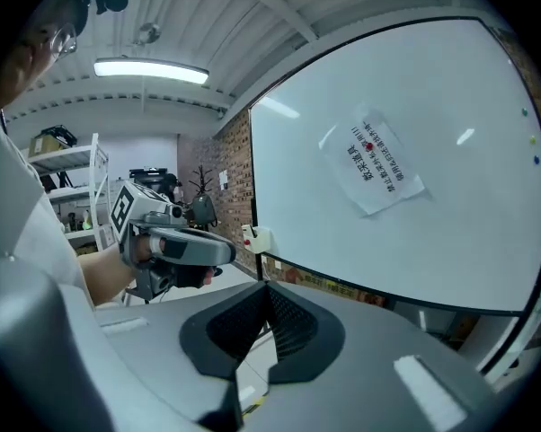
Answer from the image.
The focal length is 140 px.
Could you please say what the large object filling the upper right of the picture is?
It is a whiteboard with a dark frame.

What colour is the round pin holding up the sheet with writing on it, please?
Red

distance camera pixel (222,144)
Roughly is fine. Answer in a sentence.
Pixel (222,144) sits about 84 inches away.

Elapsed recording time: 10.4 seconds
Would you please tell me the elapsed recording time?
The elapsed recording time is 10.4 seconds.

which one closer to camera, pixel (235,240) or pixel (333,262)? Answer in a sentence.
Pixel (333,262) is closest.

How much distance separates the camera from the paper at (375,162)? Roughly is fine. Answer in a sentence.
The depth is 12 inches.

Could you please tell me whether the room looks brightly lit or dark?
The room looks brightly lit, with a glowing light fixture on the ceiling.

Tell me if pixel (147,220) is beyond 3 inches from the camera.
Yes

